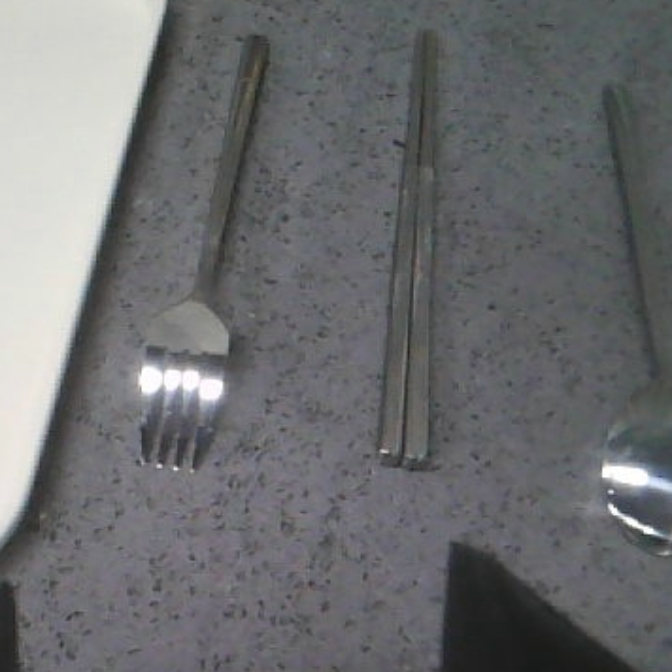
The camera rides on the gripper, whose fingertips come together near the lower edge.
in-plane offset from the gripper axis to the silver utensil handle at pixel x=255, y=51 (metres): 0.01 to the right; 0.07 up
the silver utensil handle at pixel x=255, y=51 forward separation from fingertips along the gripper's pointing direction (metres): 0.28
